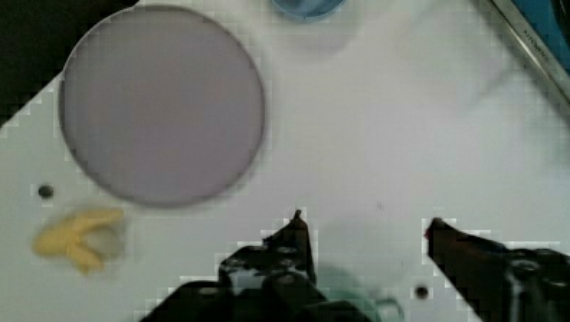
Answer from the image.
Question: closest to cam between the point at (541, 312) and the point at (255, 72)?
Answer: The closer one is the point at (541, 312).

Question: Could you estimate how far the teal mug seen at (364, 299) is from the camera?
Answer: 54.5 cm from the camera.

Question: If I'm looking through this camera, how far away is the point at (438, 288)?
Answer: Approximately 54.5 cm.

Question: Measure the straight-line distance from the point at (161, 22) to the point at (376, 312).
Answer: Roughly 43.4 cm.

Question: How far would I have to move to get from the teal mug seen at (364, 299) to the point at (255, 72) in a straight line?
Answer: It comes to 30.8 cm.

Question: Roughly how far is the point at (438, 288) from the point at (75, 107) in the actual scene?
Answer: I get 48.6 cm.

